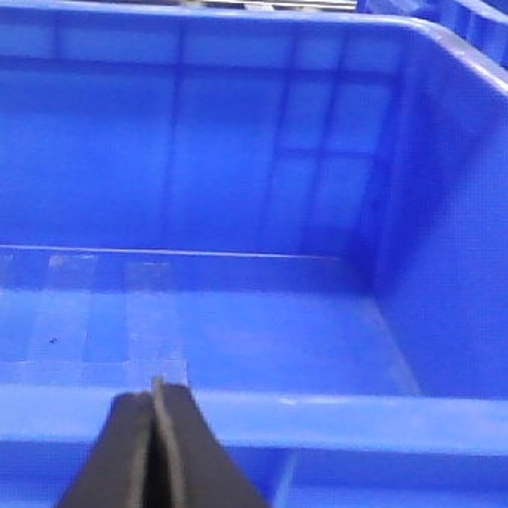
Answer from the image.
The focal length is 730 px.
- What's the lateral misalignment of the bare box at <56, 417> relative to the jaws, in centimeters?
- Left 1.7 centimeters.
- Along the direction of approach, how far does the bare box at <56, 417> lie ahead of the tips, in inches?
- 0.6 inches.
